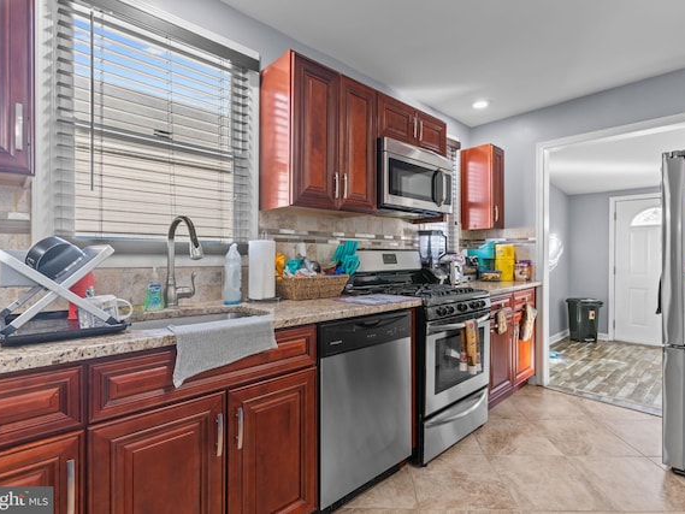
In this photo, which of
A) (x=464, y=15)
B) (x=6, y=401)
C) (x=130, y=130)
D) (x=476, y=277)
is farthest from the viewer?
(x=476, y=277)

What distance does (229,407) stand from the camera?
1.37 m

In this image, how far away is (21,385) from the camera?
3.23 feet

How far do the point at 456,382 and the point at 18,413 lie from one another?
82.8 inches

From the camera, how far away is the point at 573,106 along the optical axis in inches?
132

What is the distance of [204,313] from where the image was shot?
1.82 meters

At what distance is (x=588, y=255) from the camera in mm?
5720

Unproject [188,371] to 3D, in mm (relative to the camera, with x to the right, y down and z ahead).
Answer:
(-494, 368, 1239)

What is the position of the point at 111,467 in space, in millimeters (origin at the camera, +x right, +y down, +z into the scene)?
(-668, 611, 1123)

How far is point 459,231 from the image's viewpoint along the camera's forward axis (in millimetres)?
3855

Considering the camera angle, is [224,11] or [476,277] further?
[476,277]

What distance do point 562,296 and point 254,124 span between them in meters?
5.41

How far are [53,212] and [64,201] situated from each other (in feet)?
0.21

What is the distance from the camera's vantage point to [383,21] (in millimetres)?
2270

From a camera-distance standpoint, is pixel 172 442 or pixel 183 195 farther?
pixel 183 195

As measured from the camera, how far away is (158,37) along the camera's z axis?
1920 mm

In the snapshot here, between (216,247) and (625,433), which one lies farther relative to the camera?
(625,433)

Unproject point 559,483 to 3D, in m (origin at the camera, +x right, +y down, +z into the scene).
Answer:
(1.16, 1.21, 1.99)

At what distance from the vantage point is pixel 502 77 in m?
2.95

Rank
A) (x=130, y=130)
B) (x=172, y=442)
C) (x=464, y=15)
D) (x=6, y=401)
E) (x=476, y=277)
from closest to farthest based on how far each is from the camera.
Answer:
(x=6, y=401), (x=172, y=442), (x=130, y=130), (x=464, y=15), (x=476, y=277)

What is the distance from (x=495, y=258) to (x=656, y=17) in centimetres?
210

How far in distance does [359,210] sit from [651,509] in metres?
2.13

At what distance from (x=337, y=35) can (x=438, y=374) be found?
2.21 meters
